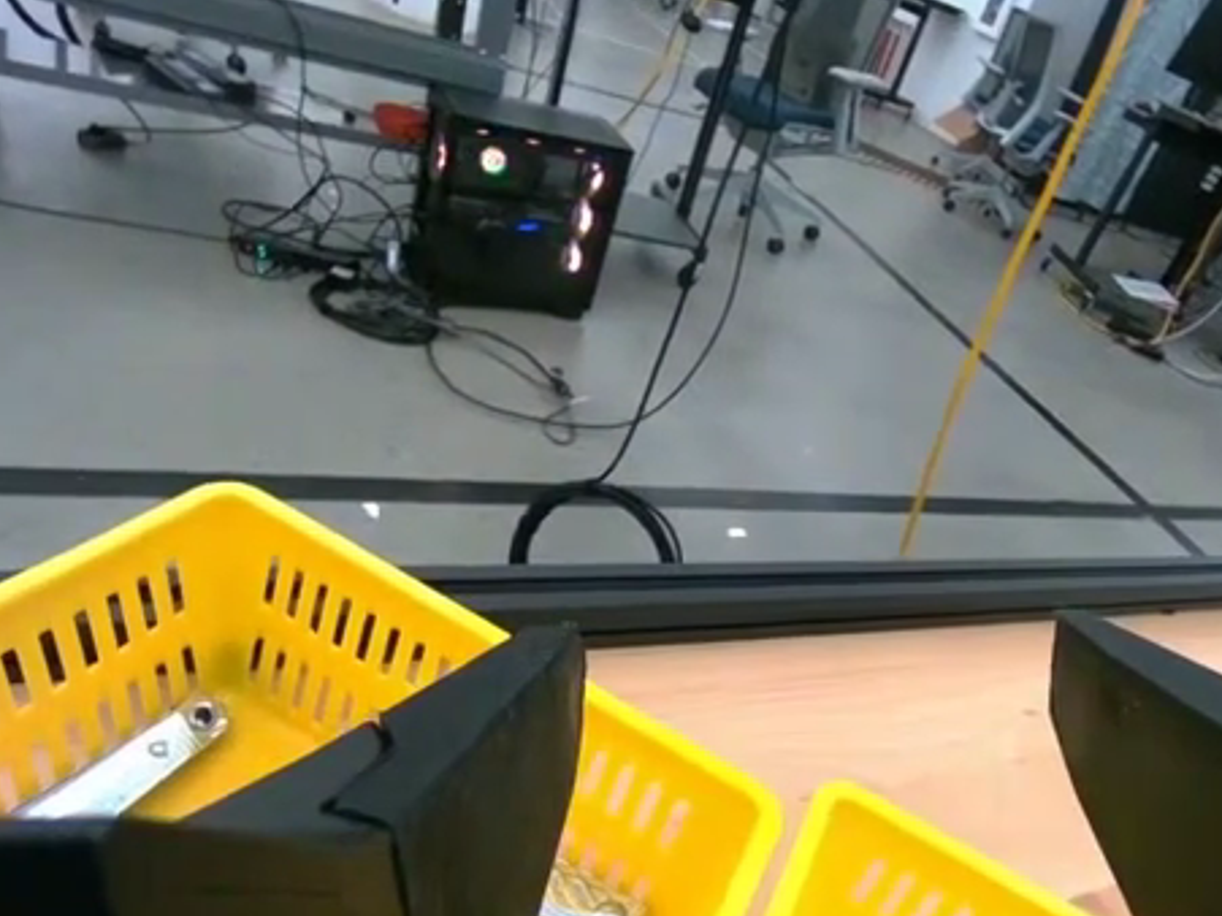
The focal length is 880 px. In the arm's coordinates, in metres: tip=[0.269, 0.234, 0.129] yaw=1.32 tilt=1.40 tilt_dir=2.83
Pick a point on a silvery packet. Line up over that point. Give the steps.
Silvery packet: pixel (131, 765)
Going straight down, the gripper lands: below the picture
Error right in the picture ≈ -0.108 m
Error up in the picture ≈ 0.052 m
Picture right, in the arm's axes = (cos(yaw), sin(yaw)) = (cos(1.32), sin(1.32)) = (0.248, 0.969)
Picture up, in the arm's axes = (-sin(yaw), cos(yaw)) = (-0.969, 0.248)
Move = error right × picture right + error up × picture up = -0.108 × (0.248, 0.969) + 0.052 × (-0.969, 0.248) = (-0.077, -0.092) m
New position = tip + move = (0.269, 0.234) + (-0.077, -0.092) = (0.192, 0.142) m
Length of the move = √((-0.077)² + (-0.092)²) = 0.120 m
Lined up before moving (within 0.02 m)? 0.120 ≥ 0.02, so no
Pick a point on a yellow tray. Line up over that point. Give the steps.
Yellow tray: pixel (266, 602)
Going straight down, the gripper lands: below the picture
Error right in the picture ≈ -0.096 m
Error up in the picture ≈ 0.085 m
Picture right, in the arm's axes = (cos(yaw), sin(yaw)) = (cos(1.32), sin(1.32)) = (0.248, 0.969)
Picture up, in the arm's axes = (-sin(yaw), cos(yaw)) = (-0.969, 0.248)
Move = error right × picture right + error up × picture up = -0.096 × (0.248, 0.969) + 0.085 × (-0.969, 0.248) = (-0.106, -0.072) m
New position = tip + move = (0.269, 0.234) + (-0.106, -0.072) = (0.163, 0.162) m
Length of the move = √((-0.106)² + (-0.072)²) = 0.128 m
Lined up before moving (within 0.02 m)? 0.128 ≥ 0.02, so no
